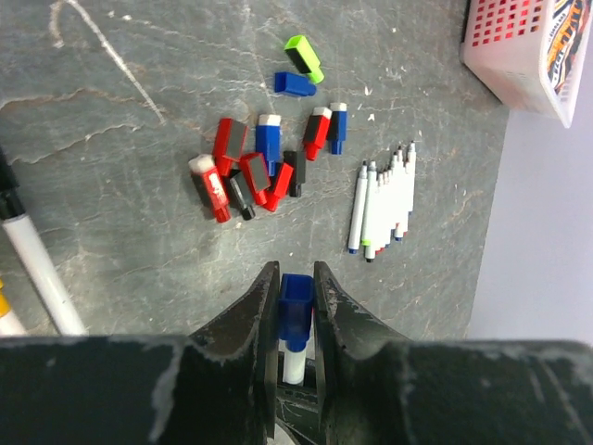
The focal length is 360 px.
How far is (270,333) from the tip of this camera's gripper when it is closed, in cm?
7.1

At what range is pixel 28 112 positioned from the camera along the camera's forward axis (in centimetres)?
14.8

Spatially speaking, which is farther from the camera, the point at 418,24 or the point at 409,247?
the point at 409,247

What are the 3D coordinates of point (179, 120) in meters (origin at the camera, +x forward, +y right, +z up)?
(0.198, -0.068, 0.056)

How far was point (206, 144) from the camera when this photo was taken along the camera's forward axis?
0.701 feet

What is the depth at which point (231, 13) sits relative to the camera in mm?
212

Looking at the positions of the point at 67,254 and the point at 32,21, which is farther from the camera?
the point at 67,254

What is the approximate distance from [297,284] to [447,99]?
424 millimetres

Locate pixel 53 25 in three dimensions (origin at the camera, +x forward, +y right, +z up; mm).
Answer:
(150, -104, 82)

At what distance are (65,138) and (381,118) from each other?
0.276 m

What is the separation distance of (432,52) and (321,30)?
0.681ft

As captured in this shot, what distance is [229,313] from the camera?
0.091 m

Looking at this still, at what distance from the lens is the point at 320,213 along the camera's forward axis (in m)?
0.306

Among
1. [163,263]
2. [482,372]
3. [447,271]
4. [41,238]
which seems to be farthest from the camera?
[447,271]

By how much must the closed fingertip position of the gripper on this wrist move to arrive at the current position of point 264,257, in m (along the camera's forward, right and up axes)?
(0.116, -0.025, -0.007)

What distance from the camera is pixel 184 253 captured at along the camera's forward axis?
0.215 meters

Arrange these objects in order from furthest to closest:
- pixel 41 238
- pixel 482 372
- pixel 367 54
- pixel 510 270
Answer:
pixel 510 270
pixel 367 54
pixel 41 238
pixel 482 372

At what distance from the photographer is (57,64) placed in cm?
15.3

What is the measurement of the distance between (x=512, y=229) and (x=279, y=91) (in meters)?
0.670

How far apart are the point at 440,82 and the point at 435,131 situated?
0.196ft

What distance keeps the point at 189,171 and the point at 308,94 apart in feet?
0.352

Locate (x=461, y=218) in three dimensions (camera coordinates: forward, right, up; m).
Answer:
(0.591, 0.262, 0.006)

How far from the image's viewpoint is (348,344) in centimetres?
6.9

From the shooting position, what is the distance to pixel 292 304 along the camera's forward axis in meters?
0.132

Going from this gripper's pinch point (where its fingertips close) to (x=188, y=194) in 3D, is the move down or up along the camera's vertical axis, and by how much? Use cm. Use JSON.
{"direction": "up", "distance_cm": 3.5}

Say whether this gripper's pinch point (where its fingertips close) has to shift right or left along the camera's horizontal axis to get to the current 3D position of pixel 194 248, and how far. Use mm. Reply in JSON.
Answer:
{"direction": "left", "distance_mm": 63}

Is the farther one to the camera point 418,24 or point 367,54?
point 418,24
